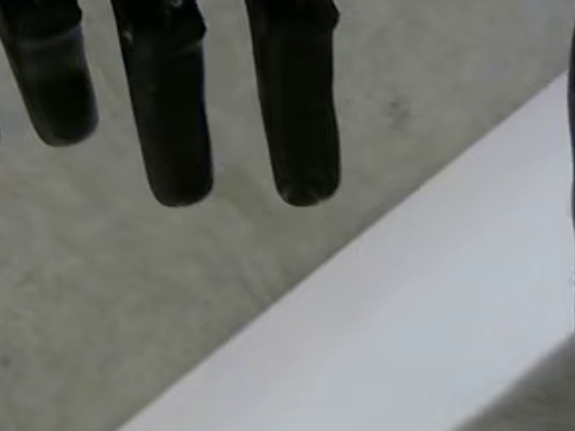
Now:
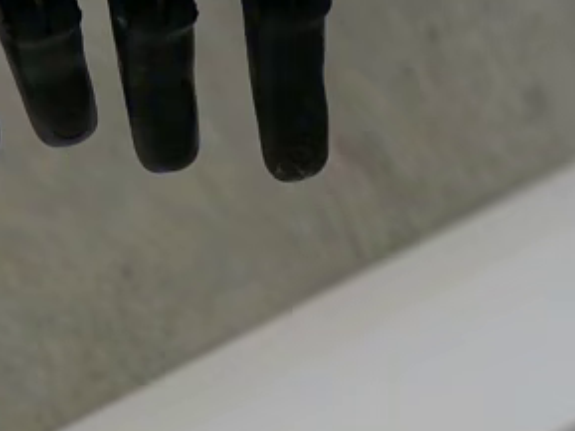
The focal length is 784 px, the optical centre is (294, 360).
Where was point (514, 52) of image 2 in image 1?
[366, 66]
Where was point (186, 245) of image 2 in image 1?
[66, 320]
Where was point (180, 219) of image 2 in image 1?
[55, 293]
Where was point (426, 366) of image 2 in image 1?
[370, 400]
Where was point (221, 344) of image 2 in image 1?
[126, 419]
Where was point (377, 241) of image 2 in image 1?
[268, 278]
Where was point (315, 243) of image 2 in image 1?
[205, 292]
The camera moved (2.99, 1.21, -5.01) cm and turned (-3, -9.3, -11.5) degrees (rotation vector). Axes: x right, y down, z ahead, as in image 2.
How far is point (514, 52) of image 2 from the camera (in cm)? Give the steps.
In image 1: (366, 66)
Lens distortion: small
Corrected for the turn = (366, 66) rotated by (3, 9.3, 11.5) degrees = (565, 42)
Disparity in x = 565 - 514 = 51 px
Pixels from centre = 565 - 294 = 271 px
Depth = (focal length × move right - pixels from centre × move ahead) / disparity = (784 × 2.99 - 271 × (-5.01)) / 51 = (2344.16 - (-1357.71)) / 51 = 3701.87 / 51 = 72.6 cm
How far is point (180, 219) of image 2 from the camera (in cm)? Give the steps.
In image 1: (55, 293)
Lens distortion: small
Corrected for the turn = (55, 293) rotated by (3, 9.3, 11.5) degrees = (208, 222)
Disparity in x = 208 - 180 = 28 px
Pixels from centre = 208 - 294 = -86 px
Depth = (focal length × move right - pixels from centre × move ahead) / disparity = (784 × 2.99 - (-86) × (-5.01)) / 28 = (2344.16 - 430.86) / 28 = 1913.3 / 28 = 68.3 cm
